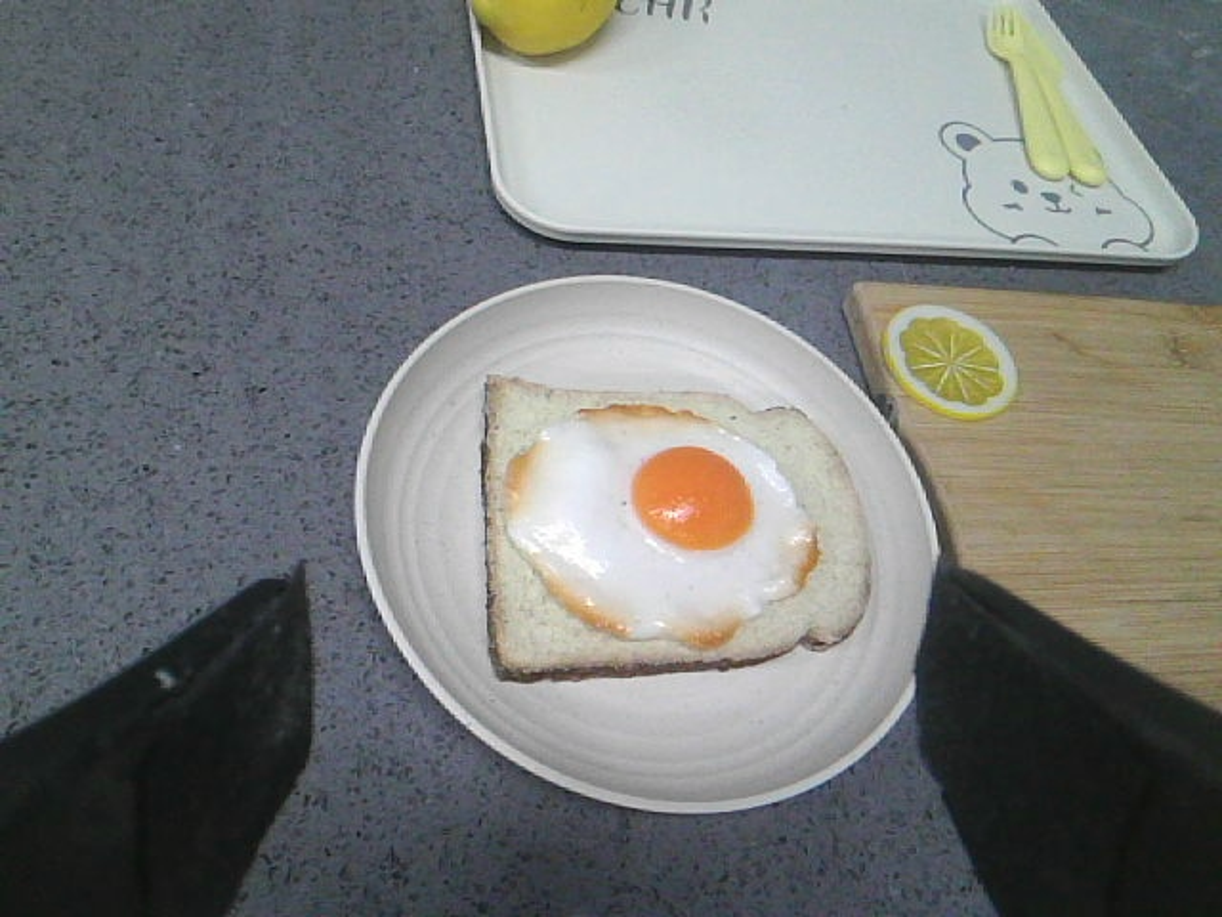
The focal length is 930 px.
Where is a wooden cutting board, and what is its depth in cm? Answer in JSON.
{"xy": [1079, 497], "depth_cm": 36.9}
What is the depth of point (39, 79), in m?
0.395
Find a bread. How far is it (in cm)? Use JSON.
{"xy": [537, 640], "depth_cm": 28.6}
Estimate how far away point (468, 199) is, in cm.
41.0
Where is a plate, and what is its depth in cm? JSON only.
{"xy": [749, 736], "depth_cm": 29.4}
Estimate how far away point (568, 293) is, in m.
0.360
